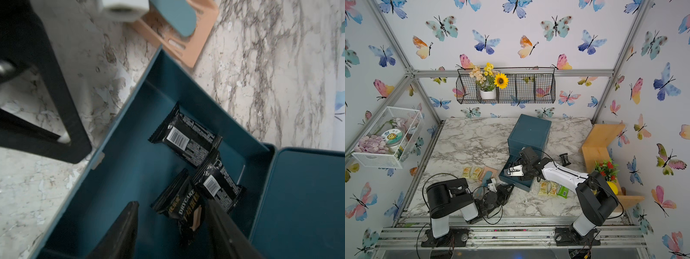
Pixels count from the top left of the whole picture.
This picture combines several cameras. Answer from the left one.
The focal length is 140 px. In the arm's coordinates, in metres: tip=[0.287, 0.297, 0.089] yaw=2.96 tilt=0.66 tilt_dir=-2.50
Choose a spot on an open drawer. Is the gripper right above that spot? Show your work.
Open drawer: at (122, 179)
Where the gripper would land: (138, 177)
Error right in the picture ≈ -0.017 m
Error up in the picture ≈ 0.001 m
Picture right, in the arm's axes = (cos(yaw), sin(yaw)) = (cos(2.96), sin(2.96)) = (-0.984, 0.181)
Picture up, in the arm's axes = (-sin(yaw), cos(yaw)) = (-0.181, -0.984)
Move = error right × picture right + error up × picture up = -0.017 × (-0.984, 0.181) + 0.001 × (-0.181, -0.984) = (0.017, -0.004) m
Target = tip + move = (0.287, 0.297) + (0.017, -0.004) = (0.304, 0.293) m
Distance to move = √(0.017² + (-0.004)²) = 0.017 m
Lined up (within 0.02 m)? 0.017 < 0.02, so yes
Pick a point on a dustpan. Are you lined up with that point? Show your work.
Dustpan: at (204, 26)
Where the gripper would land: (138, 177)
Error right in the picture ≈ 0.075 m
Error up in the picture ≈ 0.168 m
Picture right, in the arm's axes = (cos(yaw), sin(yaw)) = (cos(2.96), sin(2.96)) = (-0.984, 0.181)
Picture up, in the arm's axes = (-sin(yaw), cos(yaw)) = (-0.181, -0.984)
Move = error right × picture right + error up × picture up = 0.075 × (-0.984, 0.181) + 0.168 × (-0.181, -0.984) = (-0.104, -0.152) m
Target = tip + move = (0.287, 0.297) + (-0.104, -0.152) = (0.183, 0.145) m
Distance to move = √((-0.104)² + (-0.152)²) = 0.184 m
Lined up (within 0.02 m)? 0.184 ≥ 0.02, so no
